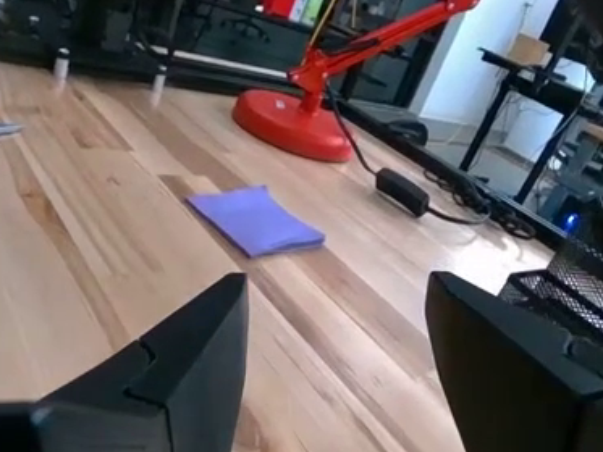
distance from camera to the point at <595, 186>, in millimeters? 3081 mm.
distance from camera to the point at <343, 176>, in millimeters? 550 mm.
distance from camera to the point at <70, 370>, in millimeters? 208 mm.
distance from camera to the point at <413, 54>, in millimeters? 5906 mm.
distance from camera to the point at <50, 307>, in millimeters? 233 mm.
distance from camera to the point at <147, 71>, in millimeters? 561 mm.
